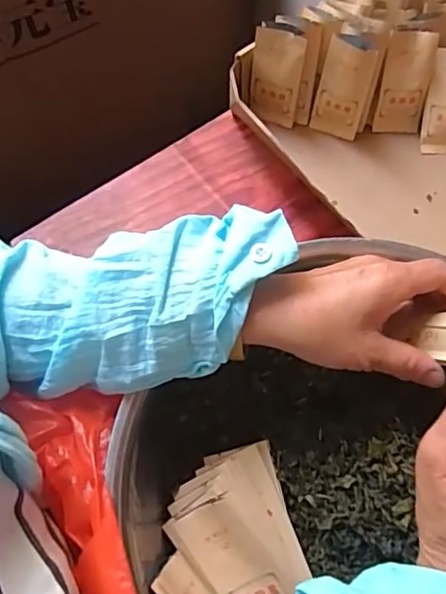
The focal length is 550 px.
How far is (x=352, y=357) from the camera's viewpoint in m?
0.34

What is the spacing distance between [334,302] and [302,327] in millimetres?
25

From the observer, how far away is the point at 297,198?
54.8 centimetres

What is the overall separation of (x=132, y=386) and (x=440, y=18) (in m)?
0.47

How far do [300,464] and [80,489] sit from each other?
0.500ft

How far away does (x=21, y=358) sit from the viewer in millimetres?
372

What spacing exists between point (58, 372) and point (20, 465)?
60 millimetres

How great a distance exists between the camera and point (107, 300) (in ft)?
1.15

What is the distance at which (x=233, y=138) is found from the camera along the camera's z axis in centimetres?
58.3

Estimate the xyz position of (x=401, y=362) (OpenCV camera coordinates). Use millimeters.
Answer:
(112, 38, 340)

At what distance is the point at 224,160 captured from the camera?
57.0 centimetres

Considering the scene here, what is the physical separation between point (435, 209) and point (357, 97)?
0.14 m

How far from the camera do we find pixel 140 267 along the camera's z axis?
349 millimetres

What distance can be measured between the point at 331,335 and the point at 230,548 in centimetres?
16.3

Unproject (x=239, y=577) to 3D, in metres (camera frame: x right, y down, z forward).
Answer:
(0.013, 0.183, 0.387)

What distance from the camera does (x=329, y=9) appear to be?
0.53 m

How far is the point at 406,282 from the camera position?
33.2 centimetres

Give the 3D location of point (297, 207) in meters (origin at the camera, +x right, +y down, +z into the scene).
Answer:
(0.078, -0.095, 0.550)
